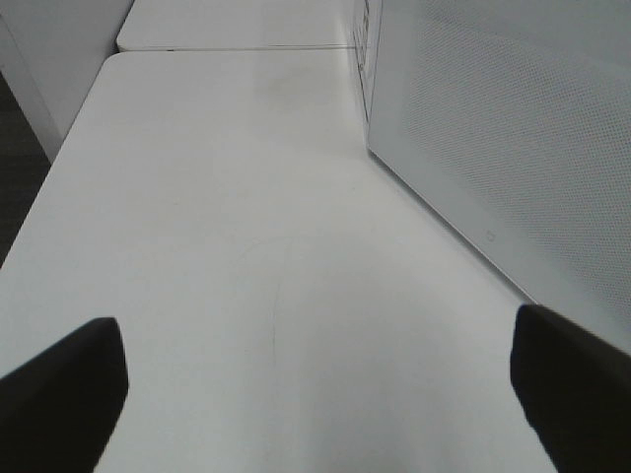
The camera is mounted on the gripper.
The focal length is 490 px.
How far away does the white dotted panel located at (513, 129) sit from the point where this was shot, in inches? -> Roughly 14 in.
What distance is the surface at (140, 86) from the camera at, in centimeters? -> Roughly 64 cm.
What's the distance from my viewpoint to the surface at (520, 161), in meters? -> Roughly 0.36 m.
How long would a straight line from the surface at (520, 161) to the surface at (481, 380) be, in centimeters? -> Roughly 17 cm.
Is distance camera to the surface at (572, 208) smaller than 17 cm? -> No.
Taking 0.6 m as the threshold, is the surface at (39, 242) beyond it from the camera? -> No.
